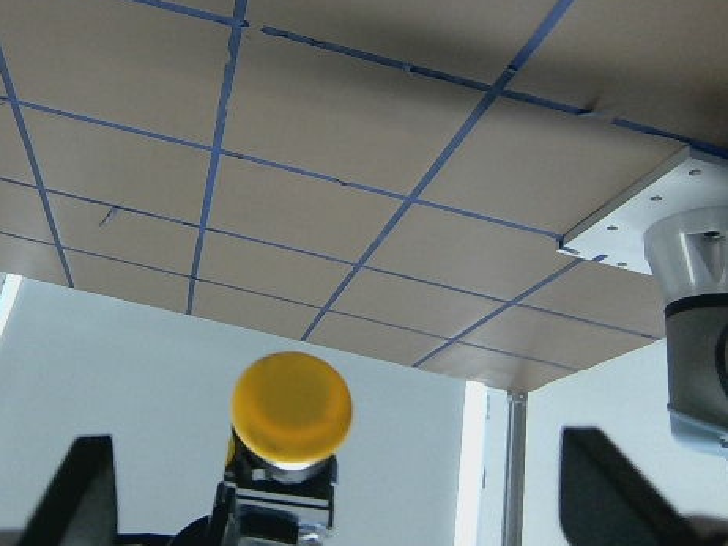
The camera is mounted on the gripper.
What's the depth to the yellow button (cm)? 29.1 cm
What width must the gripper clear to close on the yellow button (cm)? 4.8 cm
